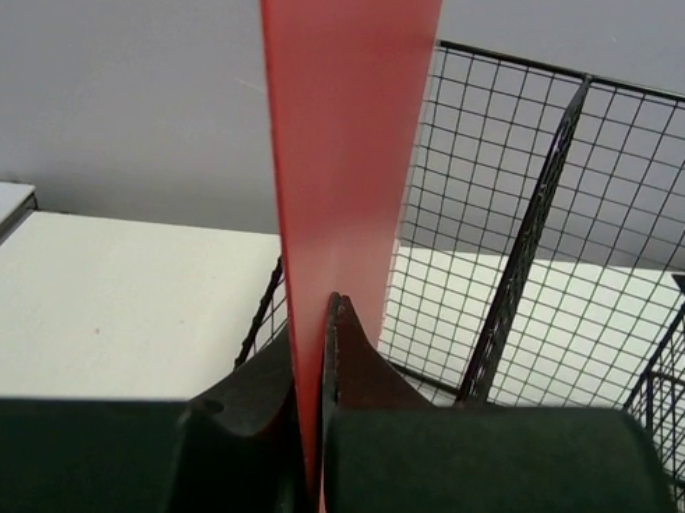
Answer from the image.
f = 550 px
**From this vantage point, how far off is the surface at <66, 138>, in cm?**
56.2

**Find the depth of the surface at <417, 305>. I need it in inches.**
19.3

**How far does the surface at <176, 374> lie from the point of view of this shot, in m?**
0.411

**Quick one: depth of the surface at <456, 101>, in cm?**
51.2

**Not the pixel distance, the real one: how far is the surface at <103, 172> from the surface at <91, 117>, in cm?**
6.1

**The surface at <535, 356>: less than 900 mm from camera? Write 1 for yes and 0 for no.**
1

